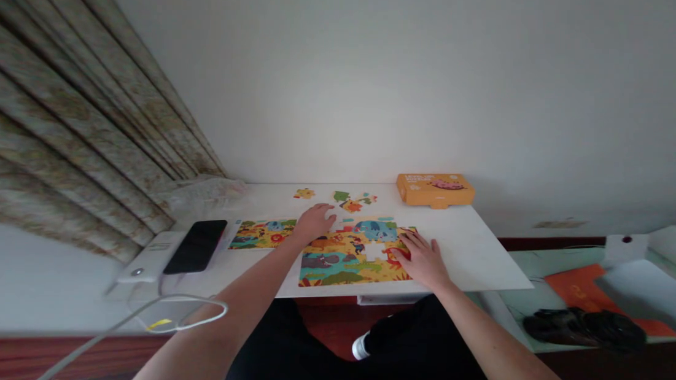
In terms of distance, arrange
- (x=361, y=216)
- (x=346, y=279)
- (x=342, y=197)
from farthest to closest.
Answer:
(x=342, y=197)
(x=361, y=216)
(x=346, y=279)

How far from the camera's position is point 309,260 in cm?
46.5

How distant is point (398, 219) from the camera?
0.56m

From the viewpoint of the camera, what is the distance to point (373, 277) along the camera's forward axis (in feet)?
1.37

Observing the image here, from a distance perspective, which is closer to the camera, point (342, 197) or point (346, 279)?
point (346, 279)

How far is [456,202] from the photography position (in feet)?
1.91

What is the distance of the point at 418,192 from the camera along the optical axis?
0.58 m

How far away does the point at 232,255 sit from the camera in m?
0.49

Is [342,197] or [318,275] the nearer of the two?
[318,275]

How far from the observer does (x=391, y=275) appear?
0.42 m

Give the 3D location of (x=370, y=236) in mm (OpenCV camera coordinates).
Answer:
(91, 169, 510)

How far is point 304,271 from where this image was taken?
1.461 ft

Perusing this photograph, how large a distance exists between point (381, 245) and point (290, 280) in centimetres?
23.8

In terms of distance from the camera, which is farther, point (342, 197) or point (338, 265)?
point (342, 197)

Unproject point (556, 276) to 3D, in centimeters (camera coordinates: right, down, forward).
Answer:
(80.0, 42.1, 62.1)

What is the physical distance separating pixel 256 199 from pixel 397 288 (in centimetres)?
53.4

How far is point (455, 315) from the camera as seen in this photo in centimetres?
32.5

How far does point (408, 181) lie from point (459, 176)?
7.91 inches

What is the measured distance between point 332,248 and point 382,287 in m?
0.16

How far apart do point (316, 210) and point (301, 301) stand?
2.599ft

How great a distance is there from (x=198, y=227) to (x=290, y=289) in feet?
1.19

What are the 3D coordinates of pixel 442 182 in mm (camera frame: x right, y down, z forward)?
(357, -35, 621)

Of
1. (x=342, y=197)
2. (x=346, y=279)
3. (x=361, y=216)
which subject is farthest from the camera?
(x=342, y=197)
